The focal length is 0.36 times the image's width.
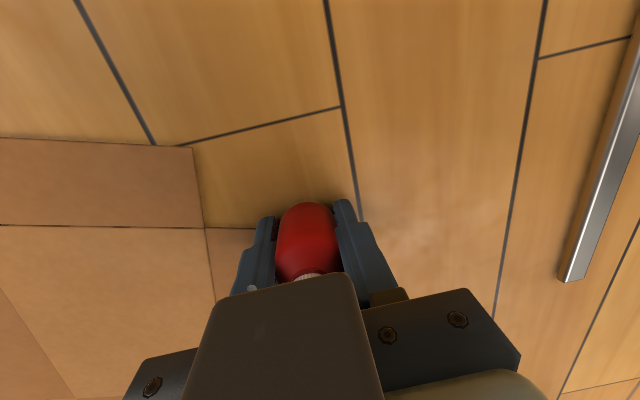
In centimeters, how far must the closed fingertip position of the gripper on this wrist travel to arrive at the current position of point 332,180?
3.4

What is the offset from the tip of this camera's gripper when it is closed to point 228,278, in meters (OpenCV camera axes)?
(-0.056, 0.037, 0.013)

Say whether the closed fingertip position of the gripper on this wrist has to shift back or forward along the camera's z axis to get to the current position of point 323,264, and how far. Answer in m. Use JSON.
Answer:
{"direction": "back", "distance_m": 0.050}

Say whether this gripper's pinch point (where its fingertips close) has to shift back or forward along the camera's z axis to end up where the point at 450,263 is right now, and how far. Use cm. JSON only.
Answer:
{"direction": "forward", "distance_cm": 2.7}

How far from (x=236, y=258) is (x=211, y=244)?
18 millimetres

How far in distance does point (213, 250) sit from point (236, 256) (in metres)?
0.015

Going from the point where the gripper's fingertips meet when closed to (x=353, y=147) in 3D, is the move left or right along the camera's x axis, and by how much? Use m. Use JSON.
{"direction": "right", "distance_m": 0.026}

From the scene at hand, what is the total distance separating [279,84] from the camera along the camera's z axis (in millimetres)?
121

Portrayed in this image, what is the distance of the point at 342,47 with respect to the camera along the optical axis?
116 mm

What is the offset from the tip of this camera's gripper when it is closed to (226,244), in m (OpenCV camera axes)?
(-0.052, 0.012, 0.001)

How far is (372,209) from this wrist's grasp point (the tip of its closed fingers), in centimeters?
4.2

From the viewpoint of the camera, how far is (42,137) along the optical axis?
12.3cm

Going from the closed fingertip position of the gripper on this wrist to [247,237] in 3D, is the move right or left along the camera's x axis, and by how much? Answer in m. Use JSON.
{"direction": "left", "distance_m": 0.039}

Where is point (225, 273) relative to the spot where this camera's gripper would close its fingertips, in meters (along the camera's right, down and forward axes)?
(-0.057, 0.033, 0.011)

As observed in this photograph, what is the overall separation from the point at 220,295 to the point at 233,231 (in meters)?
0.057

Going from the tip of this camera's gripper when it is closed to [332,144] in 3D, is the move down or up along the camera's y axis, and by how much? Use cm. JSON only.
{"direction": "up", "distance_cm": 4.7}

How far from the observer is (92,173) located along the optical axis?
0.130 metres

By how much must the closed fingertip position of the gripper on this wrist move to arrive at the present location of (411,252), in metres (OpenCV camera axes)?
(0.073, 0.021, 0.019)

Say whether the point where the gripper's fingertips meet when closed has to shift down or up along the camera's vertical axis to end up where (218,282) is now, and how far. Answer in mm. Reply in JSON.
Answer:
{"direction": "down", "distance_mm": 40}

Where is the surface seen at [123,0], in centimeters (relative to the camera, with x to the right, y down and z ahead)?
(-8.1, -8.2, 10.2)
